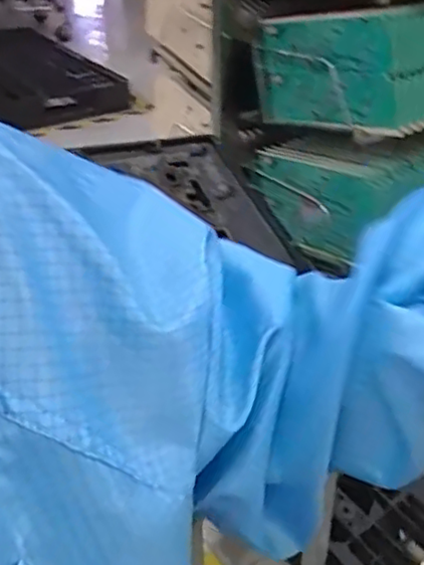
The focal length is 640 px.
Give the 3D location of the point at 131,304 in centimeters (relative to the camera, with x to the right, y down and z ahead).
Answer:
(-3.1, 0.8, 25.9)

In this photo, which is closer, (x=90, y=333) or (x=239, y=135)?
(x=90, y=333)

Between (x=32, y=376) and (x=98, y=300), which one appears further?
(x=98, y=300)

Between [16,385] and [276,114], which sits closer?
[16,385]

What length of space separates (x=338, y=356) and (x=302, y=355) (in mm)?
19

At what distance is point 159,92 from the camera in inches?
51.30

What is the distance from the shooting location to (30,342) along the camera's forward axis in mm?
230

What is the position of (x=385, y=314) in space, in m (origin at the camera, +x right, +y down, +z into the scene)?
(0.065, 0.012, 0.234)

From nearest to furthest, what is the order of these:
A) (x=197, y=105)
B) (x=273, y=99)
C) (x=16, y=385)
(x=16, y=385) → (x=273, y=99) → (x=197, y=105)

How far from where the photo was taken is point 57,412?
0.775 ft

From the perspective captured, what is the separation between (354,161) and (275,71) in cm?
19.7

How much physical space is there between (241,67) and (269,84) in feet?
0.220

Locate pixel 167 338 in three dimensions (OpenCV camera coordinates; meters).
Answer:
(-0.017, 0.022, 0.267)

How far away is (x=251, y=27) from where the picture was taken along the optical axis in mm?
1010

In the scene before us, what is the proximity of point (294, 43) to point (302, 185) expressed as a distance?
23.9 centimetres

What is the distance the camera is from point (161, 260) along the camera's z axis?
285mm

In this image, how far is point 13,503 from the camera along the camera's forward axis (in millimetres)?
242

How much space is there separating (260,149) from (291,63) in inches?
7.20

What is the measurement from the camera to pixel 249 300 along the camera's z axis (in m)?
0.338

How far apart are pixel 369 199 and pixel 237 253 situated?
0.680 metres

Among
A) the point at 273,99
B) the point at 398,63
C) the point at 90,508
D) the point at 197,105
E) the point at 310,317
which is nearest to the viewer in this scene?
the point at 90,508

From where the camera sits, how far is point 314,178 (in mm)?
1060

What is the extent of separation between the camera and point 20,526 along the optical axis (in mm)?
247
